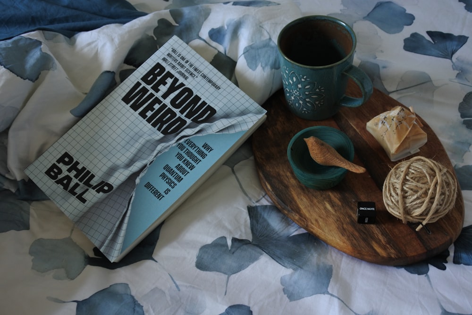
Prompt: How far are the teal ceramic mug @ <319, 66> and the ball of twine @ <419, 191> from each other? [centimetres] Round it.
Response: Roughly 15 centimetres in a straight line.

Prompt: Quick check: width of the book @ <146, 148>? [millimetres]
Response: About 126 millimetres across.

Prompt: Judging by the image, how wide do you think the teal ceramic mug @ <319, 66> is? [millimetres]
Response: 71 millimetres, roughly.

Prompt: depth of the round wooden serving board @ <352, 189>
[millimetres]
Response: Roughly 624 millimetres from the viewpoint.

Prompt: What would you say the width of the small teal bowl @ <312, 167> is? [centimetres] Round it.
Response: That'd be about 6 centimetres.

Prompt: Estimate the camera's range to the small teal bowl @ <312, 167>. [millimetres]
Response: 635 millimetres or so.

